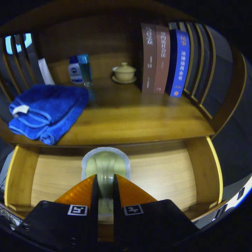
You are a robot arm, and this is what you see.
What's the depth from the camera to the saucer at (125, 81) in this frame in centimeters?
36.3 cm
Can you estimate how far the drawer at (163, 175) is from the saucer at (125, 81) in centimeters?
34.9 cm
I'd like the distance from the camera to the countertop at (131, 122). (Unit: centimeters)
24.6 cm
